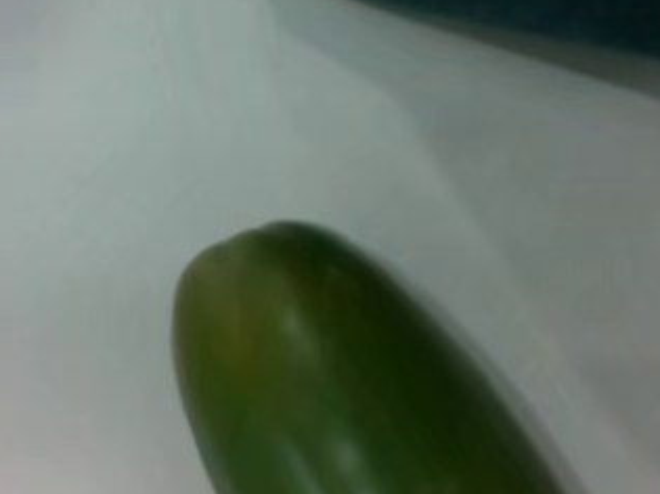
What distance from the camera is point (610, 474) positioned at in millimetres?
196

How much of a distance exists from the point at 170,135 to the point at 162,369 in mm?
41

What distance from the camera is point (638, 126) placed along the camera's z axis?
207mm

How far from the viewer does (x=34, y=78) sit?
230 mm

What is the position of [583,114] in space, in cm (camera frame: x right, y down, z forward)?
(4.1, -2.2, 20.9)

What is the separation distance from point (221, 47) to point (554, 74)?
0.191 feet

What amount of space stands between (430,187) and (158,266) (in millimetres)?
49

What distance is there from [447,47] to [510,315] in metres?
0.047

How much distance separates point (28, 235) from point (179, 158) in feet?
0.100

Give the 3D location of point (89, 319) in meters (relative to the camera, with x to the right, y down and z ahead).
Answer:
(-0.042, 0.013, 0.219)

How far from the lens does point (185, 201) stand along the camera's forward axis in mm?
219

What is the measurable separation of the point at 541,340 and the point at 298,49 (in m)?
0.066

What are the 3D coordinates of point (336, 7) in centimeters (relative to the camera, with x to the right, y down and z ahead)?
(0.1, -4.2, 22.1)

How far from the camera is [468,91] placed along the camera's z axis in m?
0.214

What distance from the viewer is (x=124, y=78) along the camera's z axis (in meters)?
0.226

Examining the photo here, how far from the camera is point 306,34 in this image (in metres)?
0.221

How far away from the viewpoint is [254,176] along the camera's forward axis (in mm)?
217

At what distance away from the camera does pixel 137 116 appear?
8.84 inches
